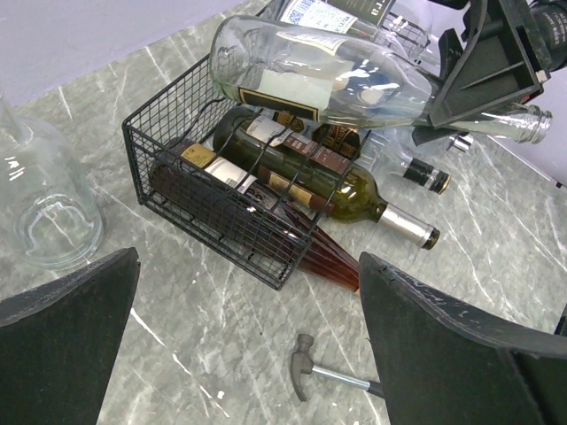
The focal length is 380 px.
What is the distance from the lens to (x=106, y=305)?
11.6cm

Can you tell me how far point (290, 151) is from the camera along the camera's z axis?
0.451 m

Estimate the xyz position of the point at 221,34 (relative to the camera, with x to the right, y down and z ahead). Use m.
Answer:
(-0.060, -0.171, 0.366)

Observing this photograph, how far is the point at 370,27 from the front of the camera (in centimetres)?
43.1

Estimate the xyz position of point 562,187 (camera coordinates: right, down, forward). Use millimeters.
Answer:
(471, -43, 668)

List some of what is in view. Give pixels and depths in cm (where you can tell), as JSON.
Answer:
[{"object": "clear wine bottle", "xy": [314, 75]}, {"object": "small hammer", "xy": [314, 367], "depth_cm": 40.4}, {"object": "round clear bottle", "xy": [21, 177]}, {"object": "black wire wine rack", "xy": [190, 177]}]

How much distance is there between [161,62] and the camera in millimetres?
584

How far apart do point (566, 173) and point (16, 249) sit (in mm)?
814

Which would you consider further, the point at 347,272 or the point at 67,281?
the point at 347,272

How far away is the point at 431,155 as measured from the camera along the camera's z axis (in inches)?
24.07

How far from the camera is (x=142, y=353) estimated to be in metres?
0.380

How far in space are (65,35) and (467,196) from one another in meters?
0.607

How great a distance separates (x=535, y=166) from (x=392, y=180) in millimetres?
309

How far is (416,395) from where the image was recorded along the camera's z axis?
0.096 meters

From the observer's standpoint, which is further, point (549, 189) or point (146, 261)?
point (549, 189)

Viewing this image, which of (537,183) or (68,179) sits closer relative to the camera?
(68,179)

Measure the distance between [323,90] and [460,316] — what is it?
0.995 feet

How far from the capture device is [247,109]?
481 mm
